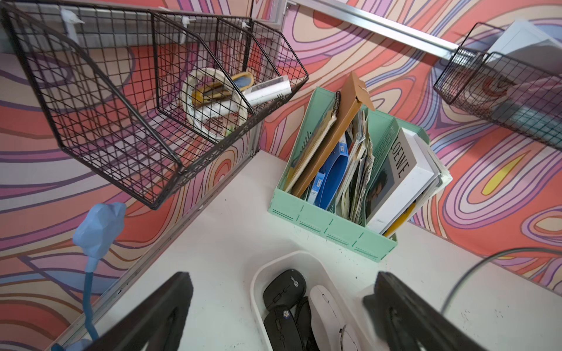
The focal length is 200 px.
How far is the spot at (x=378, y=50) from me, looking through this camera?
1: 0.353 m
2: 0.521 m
2
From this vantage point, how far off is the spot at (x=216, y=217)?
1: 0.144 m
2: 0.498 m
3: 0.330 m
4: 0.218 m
2
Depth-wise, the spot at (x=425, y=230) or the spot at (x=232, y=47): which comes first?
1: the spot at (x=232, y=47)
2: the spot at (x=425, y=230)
1
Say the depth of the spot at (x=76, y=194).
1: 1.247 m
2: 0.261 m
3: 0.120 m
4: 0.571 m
2
